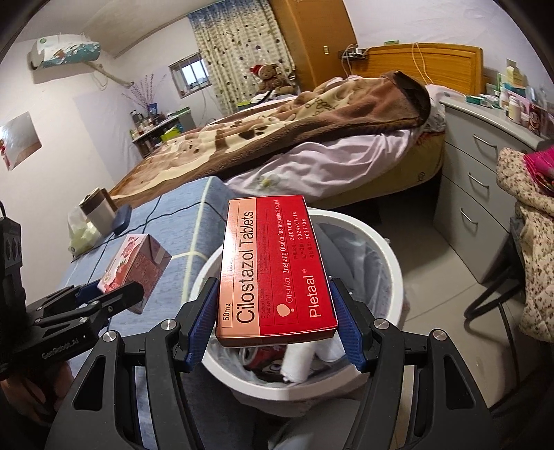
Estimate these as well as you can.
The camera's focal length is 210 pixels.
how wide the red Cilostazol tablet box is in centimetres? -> ~5.9 centimeters.
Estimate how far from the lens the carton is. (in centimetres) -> ~15.6 centimeters.
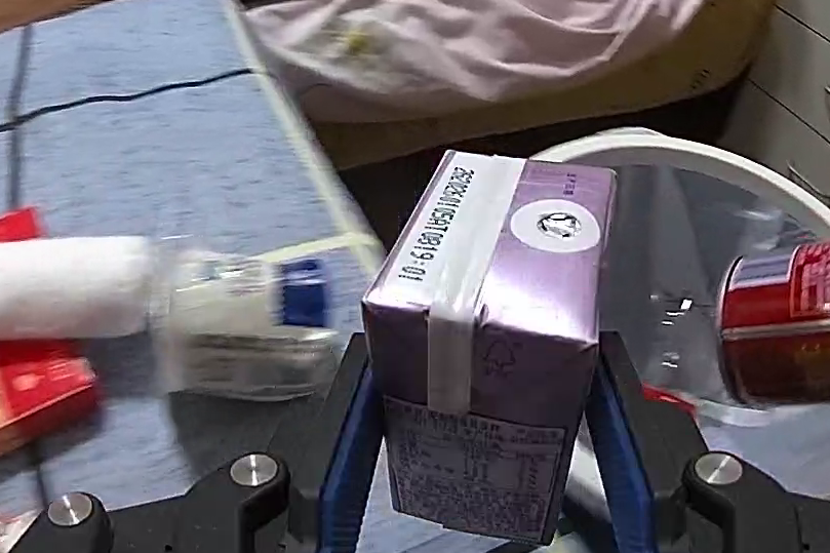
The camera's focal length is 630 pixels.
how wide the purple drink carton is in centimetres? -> ~3.7 centimeters.
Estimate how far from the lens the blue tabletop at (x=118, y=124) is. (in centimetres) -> ~31.2 centimeters.
